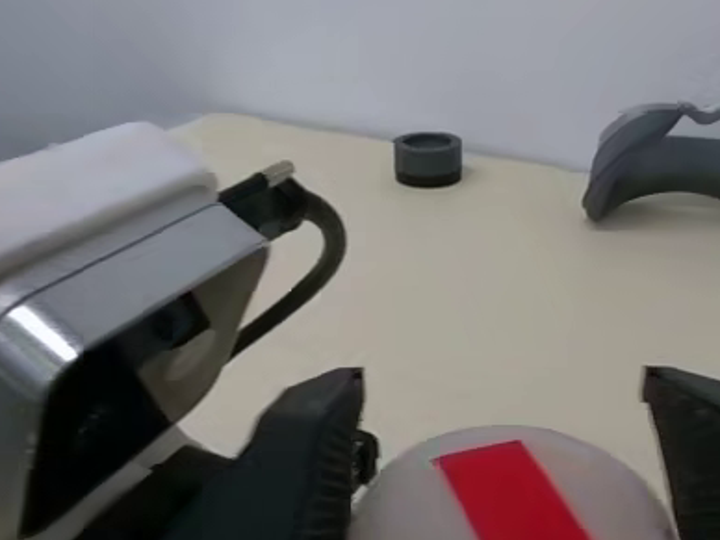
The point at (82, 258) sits 10 centimeters from the camera.
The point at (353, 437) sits 10 centimeters from the camera.
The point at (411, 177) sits 68 centimeters from the camera.
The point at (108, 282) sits 10 centimeters from the camera.
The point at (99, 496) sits 13 centimeters from the camera.
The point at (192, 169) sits 12 centimeters from the camera.
